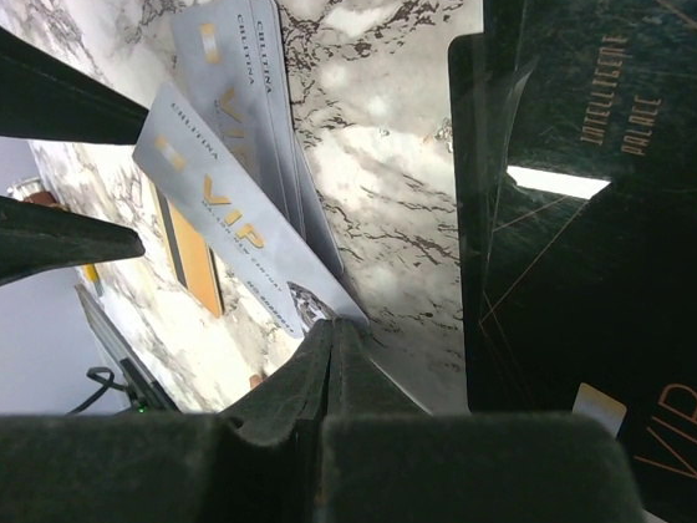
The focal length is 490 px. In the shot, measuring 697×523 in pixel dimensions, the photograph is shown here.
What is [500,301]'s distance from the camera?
0.315 ft

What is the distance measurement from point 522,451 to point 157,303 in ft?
1.12

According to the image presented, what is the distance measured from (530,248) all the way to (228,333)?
0.19 metres

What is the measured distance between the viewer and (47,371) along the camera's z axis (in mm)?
716

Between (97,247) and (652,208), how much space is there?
0.13 m

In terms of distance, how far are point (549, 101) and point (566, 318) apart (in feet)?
0.12

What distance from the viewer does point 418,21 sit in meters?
0.09

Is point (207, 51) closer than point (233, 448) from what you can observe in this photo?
No

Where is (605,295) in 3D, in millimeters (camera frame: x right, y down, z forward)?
(42, 6, 78)

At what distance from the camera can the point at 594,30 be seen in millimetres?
67

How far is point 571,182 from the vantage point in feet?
0.25

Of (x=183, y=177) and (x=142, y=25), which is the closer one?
(x=183, y=177)

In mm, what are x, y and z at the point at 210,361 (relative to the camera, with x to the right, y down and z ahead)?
(-81, 59, 288)

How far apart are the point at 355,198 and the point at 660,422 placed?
0.08 meters

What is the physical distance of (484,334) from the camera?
0.337ft

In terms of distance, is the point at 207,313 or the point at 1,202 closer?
the point at 1,202

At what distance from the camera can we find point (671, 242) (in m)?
0.07

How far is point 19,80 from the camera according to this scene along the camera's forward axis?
0.13 m

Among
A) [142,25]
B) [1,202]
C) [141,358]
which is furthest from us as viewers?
[141,358]

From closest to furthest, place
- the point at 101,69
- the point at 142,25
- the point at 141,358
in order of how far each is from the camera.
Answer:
the point at 142,25
the point at 101,69
the point at 141,358

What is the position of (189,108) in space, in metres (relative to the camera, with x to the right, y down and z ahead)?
(-0.043, -0.042, 0.134)

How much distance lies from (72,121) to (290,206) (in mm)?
69

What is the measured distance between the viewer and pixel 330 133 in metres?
0.12
